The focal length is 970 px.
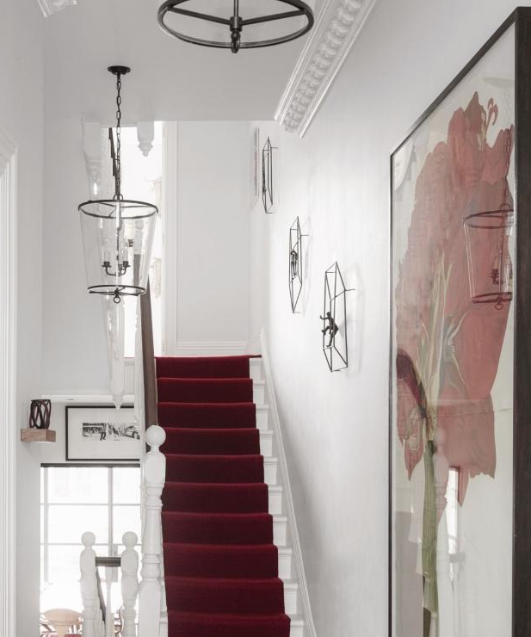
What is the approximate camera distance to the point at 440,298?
294 cm

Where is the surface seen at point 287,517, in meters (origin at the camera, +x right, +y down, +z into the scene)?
(0.13, 1.23, 5.96)

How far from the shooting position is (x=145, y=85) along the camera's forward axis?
532cm

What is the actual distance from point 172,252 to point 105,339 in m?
2.03

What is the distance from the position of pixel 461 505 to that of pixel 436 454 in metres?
0.25

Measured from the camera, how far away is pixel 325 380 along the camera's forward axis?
196 inches

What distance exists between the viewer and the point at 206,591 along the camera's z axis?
531 cm

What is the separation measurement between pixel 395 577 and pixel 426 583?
0.34 m

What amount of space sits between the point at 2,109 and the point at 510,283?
1.87 m

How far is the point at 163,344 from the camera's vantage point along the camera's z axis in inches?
374

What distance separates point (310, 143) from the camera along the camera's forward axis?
5.63 meters

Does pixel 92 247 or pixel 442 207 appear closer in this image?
pixel 442 207

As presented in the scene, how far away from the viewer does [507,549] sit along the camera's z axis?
2386 mm

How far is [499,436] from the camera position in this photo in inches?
96.9

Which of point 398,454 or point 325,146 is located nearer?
point 398,454

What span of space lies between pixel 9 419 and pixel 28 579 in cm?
67

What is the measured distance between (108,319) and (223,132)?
3.15 m

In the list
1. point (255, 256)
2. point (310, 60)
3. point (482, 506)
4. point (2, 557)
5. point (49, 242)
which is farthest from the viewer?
point (255, 256)

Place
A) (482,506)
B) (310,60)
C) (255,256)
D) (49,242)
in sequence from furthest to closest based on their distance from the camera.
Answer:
(255,256) > (49,242) > (310,60) > (482,506)

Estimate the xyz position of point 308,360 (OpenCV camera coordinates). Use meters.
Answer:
(0.25, 0.24, 5.61)

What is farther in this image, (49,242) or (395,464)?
(49,242)

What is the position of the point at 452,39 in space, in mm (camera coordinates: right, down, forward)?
(566, -845, 3037)

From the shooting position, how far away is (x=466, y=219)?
9.02 feet
